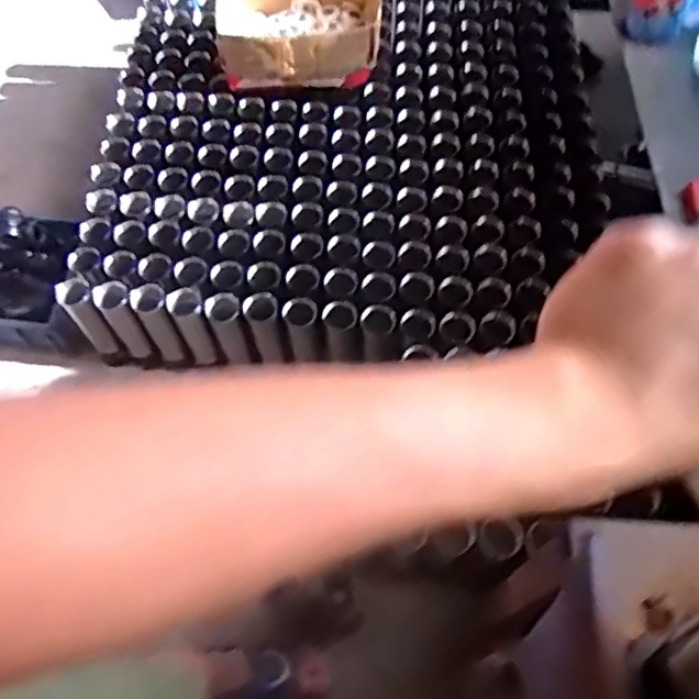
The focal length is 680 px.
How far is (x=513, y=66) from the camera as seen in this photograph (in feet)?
5.404

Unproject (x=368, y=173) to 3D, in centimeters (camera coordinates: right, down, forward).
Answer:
(4.4, -40.5, 152.8)

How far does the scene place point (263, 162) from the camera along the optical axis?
1529 millimetres

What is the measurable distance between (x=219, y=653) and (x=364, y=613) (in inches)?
11.02

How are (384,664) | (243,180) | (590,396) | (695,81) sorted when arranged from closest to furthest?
1. (590,396)
2. (695,81)
3. (384,664)
4. (243,180)

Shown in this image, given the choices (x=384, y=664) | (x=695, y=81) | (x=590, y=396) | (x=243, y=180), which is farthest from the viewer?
(x=243, y=180)

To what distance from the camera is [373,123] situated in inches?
62.05

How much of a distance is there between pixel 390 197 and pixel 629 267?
126.4 cm

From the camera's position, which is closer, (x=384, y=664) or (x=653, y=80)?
(x=653, y=80)

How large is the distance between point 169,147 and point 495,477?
4.935ft

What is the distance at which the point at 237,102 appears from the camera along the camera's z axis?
1.612 m

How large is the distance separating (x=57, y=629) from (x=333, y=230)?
133.1 cm

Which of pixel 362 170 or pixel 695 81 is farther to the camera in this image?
pixel 362 170

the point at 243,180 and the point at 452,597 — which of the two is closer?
the point at 452,597

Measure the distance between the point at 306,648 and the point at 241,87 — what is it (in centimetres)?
123.6

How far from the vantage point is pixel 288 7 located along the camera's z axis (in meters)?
1.647

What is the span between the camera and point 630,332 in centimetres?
25.5

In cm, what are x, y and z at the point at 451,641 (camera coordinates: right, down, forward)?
(18.5, 52.7, 130.7)

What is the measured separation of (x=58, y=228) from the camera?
5.527ft

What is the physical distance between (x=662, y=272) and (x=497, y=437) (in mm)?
92

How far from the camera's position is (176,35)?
176.1 centimetres

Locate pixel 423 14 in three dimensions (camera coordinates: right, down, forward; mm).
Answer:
(201, -905, 1761)

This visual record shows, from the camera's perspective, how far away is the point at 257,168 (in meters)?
1.519
